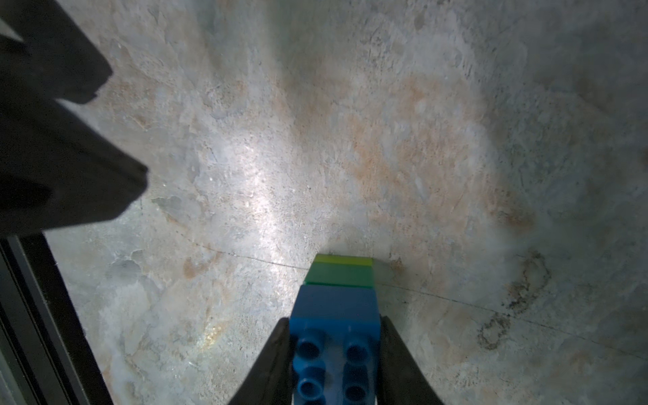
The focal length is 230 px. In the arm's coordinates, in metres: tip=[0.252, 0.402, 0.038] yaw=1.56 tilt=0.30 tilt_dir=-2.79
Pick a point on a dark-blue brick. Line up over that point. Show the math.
Dark-blue brick: at (335, 304)
Spot straight below the gripper: (330, 330)
Offset right in the image ~ 0.002 m
Offset up in the image ~ 0.012 m
Image right, in the arm's axes = (cos(yaw), sin(yaw)) = (cos(1.56), sin(1.56)) = (0.011, 1.000)
Image up, in the arm's axes = (-sin(yaw), cos(yaw)) = (-1.000, 0.011)
Move = offset right * image right + offset up * image up = 0.002 * (0.011, 1.000) + 0.012 * (-1.000, 0.011) = (-0.012, 0.002) m
Goal = tip + move = (0.252, 0.402) + (-0.012, 0.002) = (0.240, 0.404) m
Length of the move = sqrt((-0.012)**2 + 0.002**2) = 0.012 m
Lined up already (within 0.02 m)? 0.012 < 0.02, so yes
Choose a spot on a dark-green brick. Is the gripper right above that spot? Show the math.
Dark-green brick: at (338, 275)
Spot straight below the gripper: (330, 330)
Offset right in the image ~ 0.002 m
Offset up in the image ~ 0.014 m
Image right, in the arm's axes = (cos(yaw), sin(yaw)) = (cos(1.56), sin(1.56)) = (0.011, 1.000)
Image up, in the arm's axes = (-sin(yaw), cos(yaw)) = (-1.000, 0.011)
Move = offset right * image right + offset up * image up = 0.002 * (0.011, 1.000) + 0.014 * (-1.000, 0.011) = (-0.014, 0.002) m
Goal = tip + move = (0.252, 0.402) + (-0.014, 0.002) = (0.238, 0.404) m
Length of the move = sqrt((-0.014)**2 + 0.002**2) = 0.014 m
Lined up (within 0.02 m)? 0.014 < 0.02, so yes
